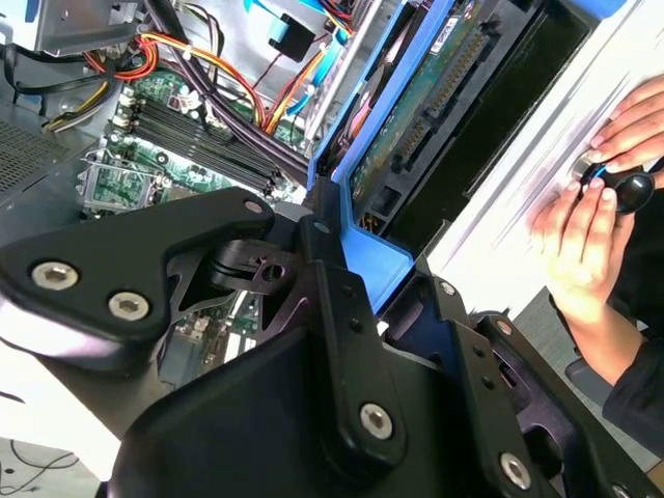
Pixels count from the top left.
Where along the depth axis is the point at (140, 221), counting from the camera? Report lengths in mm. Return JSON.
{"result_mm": 85}
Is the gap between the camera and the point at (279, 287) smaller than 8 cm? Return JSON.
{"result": false}
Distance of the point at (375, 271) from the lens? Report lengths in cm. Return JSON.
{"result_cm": 12.9}
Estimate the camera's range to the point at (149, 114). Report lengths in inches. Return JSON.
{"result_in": 14.2}
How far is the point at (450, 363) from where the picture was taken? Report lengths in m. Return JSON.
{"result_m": 0.091}
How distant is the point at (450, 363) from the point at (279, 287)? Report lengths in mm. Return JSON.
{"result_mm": 48}
